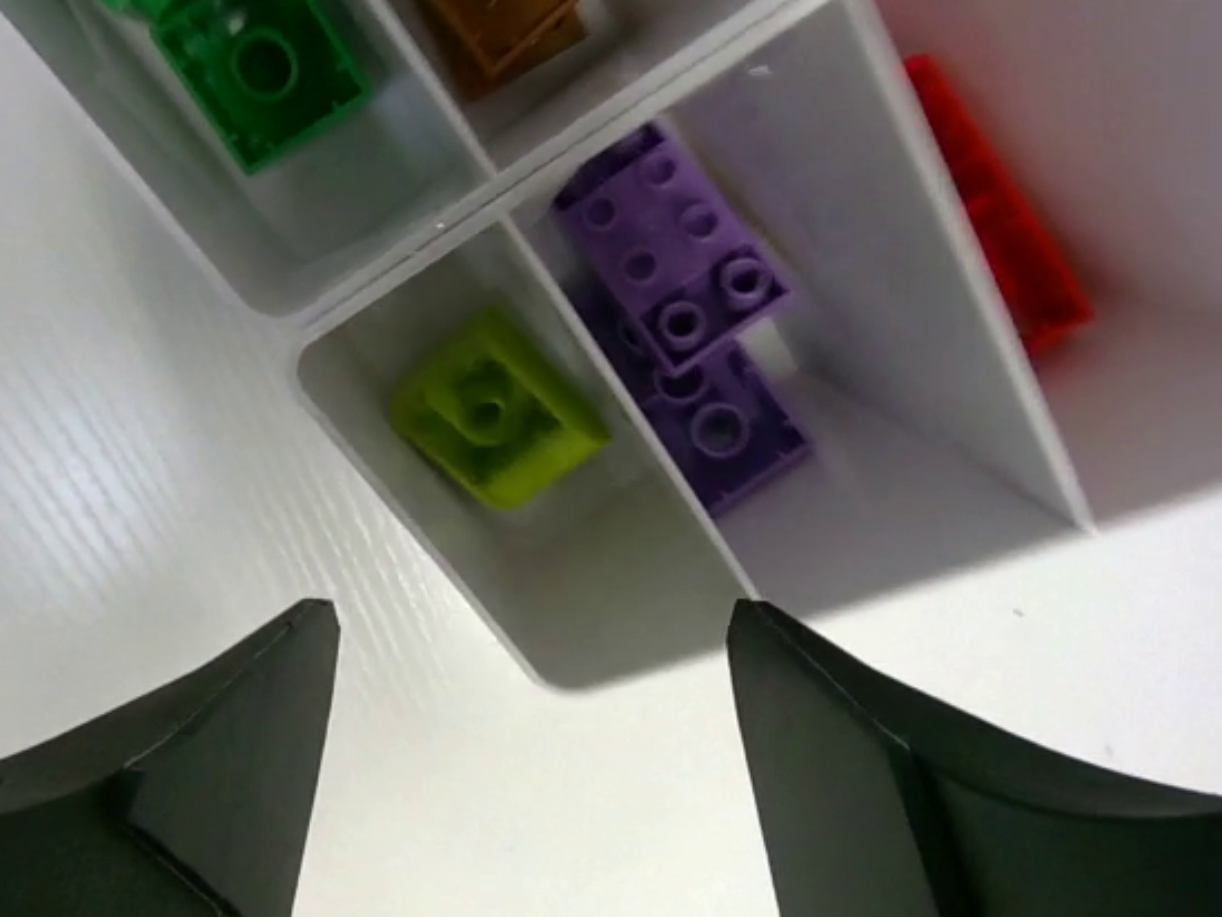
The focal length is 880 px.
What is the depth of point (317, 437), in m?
0.230
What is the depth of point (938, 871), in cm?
7.2
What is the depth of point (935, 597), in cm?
27.9
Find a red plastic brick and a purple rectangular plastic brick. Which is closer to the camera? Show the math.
Red plastic brick: pixel (1045, 294), depth ≈ 17.4 cm
Purple rectangular plastic brick: pixel (644, 214), depth ≈ 19.4 cm
Comparison: 17.4 < 19.4
Closer: red plastic brick
